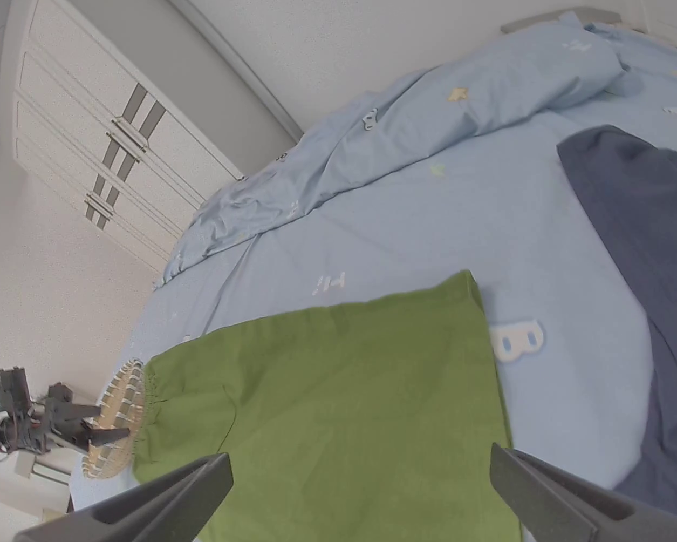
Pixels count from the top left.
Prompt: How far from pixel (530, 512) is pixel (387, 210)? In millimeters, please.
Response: About 379 mm.

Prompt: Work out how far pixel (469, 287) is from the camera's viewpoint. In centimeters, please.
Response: About 20.6 cm.

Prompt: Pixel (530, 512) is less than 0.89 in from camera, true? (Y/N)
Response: N.

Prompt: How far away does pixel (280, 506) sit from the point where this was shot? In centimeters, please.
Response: About 17.0 cm.

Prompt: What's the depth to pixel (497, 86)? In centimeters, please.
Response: About 35.6 cm.

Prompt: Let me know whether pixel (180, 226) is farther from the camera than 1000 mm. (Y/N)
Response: Y.

